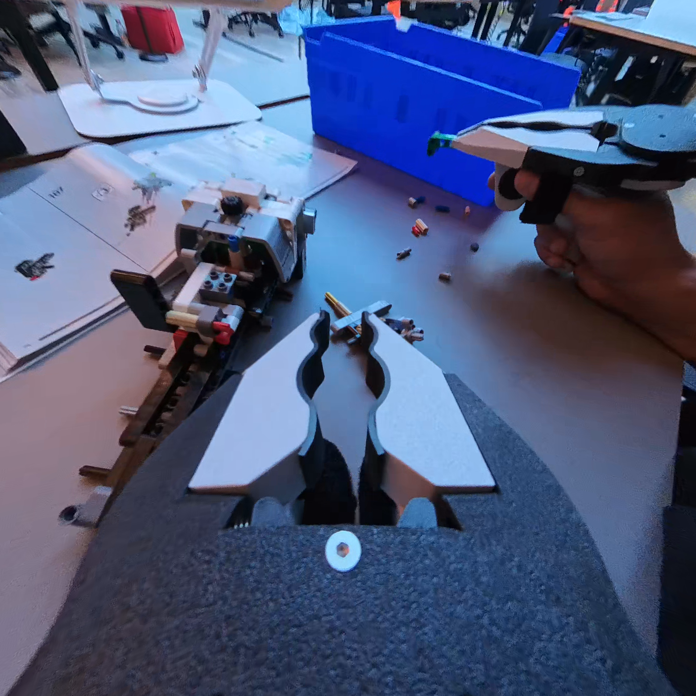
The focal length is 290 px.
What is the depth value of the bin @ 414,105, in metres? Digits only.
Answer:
0.315
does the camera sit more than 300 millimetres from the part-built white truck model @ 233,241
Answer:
No
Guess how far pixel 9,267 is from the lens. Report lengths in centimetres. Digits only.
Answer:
21.2
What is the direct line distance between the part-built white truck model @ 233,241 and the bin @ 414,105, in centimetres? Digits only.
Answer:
28.5
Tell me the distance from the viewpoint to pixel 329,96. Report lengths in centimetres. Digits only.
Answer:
36.3
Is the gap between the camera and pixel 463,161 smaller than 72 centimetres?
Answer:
Yes
